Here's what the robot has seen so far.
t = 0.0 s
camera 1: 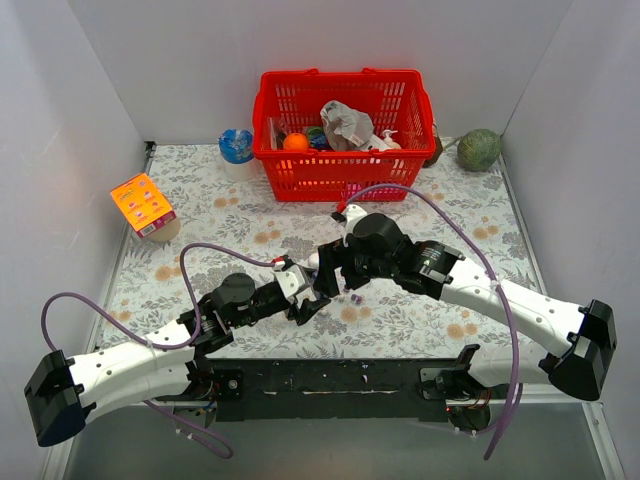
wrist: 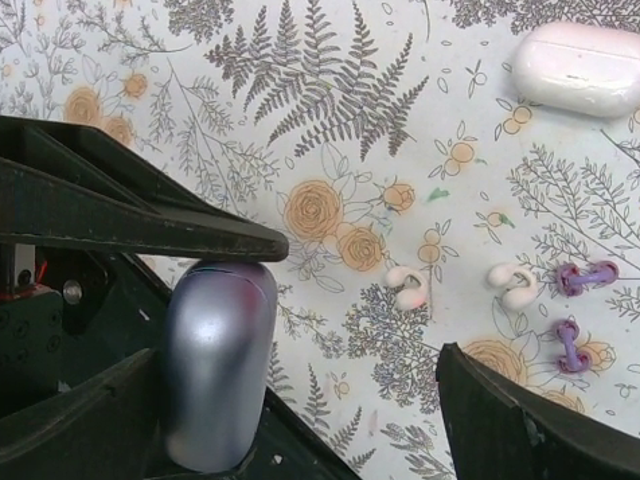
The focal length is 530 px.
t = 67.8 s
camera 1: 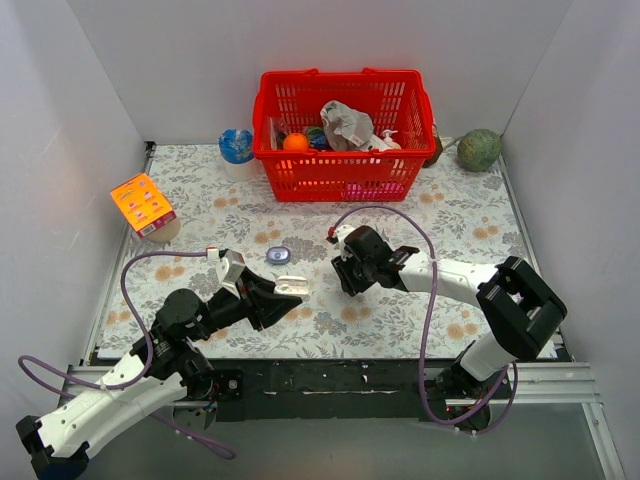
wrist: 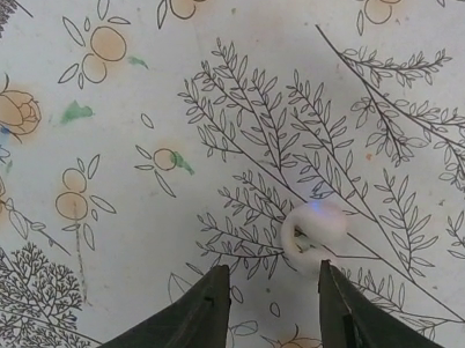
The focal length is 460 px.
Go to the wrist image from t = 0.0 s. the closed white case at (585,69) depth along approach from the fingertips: 6.6 inches
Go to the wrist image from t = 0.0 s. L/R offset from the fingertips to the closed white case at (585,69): right by 5.4 inches
